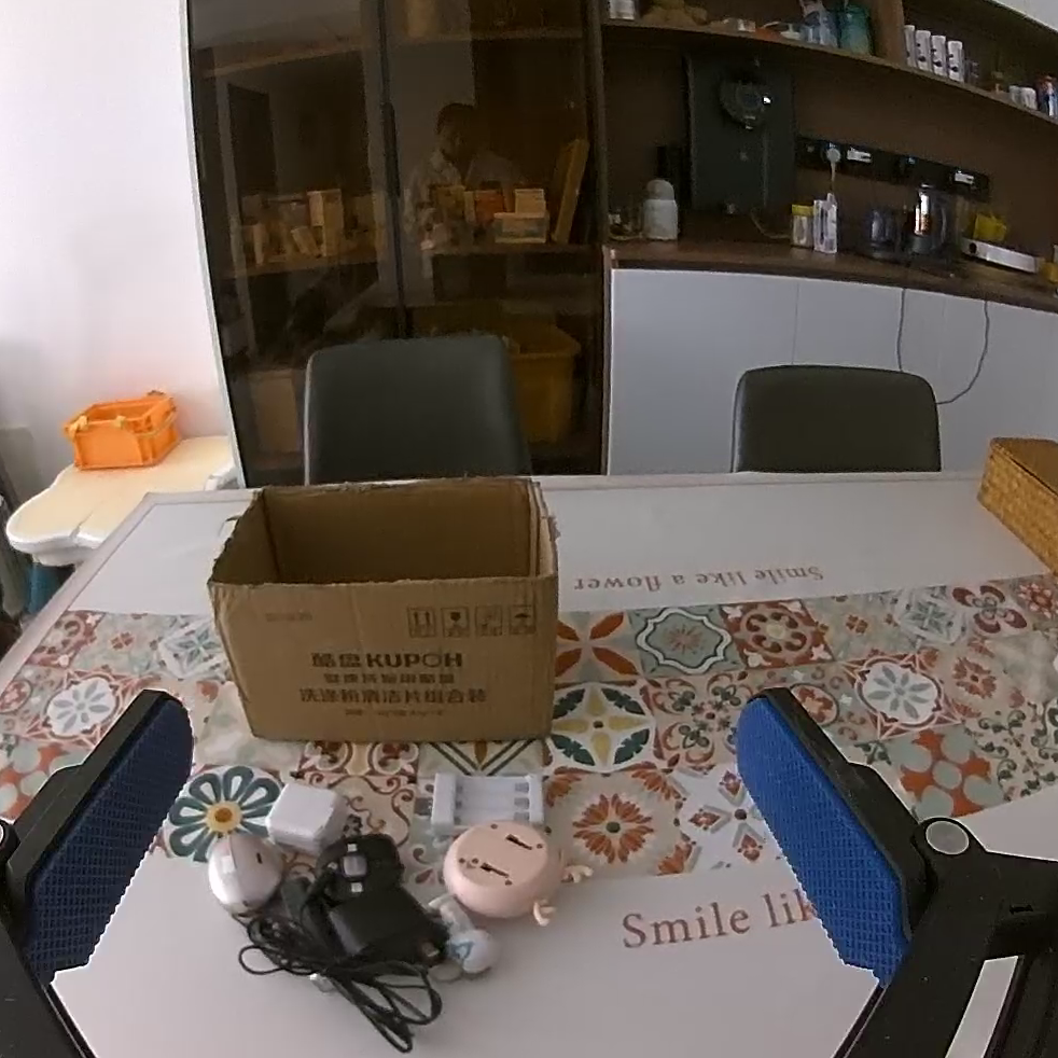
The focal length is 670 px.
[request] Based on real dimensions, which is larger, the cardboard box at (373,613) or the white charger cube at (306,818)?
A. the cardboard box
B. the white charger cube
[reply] A
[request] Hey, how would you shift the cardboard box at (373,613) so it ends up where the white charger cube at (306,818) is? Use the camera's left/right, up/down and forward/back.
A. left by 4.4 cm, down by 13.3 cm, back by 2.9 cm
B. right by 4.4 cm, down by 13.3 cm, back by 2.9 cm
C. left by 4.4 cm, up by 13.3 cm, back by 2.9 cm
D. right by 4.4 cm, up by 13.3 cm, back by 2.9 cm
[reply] A
